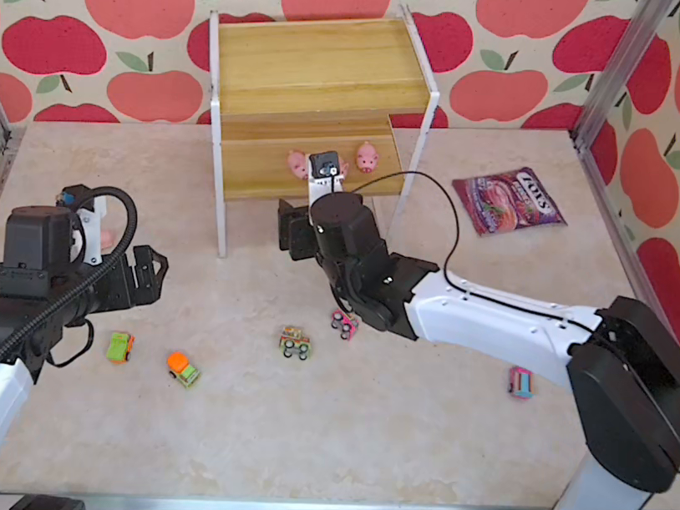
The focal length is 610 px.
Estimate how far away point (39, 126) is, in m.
1.26
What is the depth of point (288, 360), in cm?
93.3
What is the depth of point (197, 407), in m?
0.89
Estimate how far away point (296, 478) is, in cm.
82.7
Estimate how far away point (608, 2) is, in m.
1.05
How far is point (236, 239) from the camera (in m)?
1.07
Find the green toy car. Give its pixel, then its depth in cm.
(119, 350), 91.8 cm
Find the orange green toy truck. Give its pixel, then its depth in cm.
(179, 365), 89.2 cm
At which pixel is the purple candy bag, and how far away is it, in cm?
(516, 198), 108.9 cm
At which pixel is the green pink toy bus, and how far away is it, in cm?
(292, 343), 91.8 cm
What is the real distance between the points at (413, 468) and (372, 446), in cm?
6.0
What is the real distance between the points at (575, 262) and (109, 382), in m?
0.79
